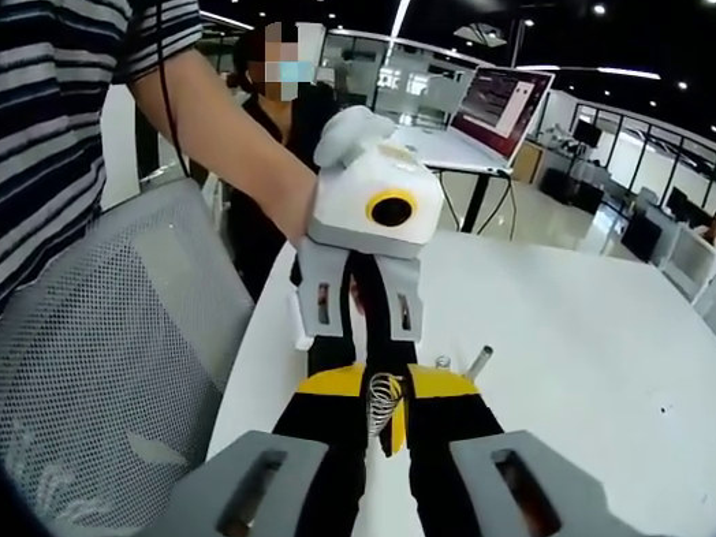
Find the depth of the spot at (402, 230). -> Its depth is about 0.17 metres.
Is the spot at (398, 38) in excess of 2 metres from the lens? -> yes
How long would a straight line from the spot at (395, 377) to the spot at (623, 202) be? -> The distance is about 5.51 metres.
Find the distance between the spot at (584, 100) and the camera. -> Somewhere near 3.70 metres.
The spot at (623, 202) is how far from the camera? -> It's 3.25 metres away.
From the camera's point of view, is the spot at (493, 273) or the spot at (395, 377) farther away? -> The spot at (493, 273) lies farther out.
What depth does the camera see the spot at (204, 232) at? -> Roughly 0.28 metres.
